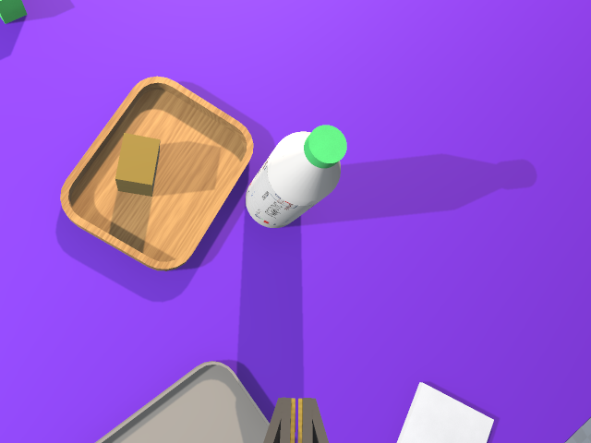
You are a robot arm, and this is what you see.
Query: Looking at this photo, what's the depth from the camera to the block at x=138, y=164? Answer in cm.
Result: Approx. 48.7 cm
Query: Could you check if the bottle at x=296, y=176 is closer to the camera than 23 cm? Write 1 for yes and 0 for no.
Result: 0
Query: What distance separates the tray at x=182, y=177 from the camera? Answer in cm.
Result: Approx. 54.1 cm
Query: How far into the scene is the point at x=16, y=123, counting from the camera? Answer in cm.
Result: Approx. 51.2 cm
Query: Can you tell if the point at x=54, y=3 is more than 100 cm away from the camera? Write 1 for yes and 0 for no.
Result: 0
